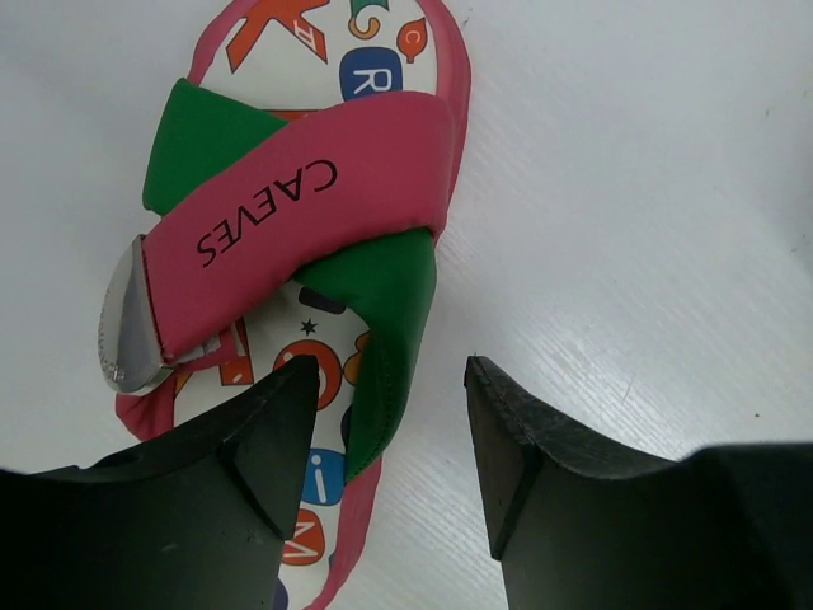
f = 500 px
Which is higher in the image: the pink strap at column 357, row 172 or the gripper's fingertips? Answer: In the image, the pink strap at column 357, row 172 appears higher than the gripper's fingertips.
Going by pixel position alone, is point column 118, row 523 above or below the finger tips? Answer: In the image, point column 118, row 523 is below the finger tips.
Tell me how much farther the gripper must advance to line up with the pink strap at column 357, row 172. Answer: Estimated 0.029 m.
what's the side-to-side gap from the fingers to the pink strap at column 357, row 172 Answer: Approximately 0.008 m left.
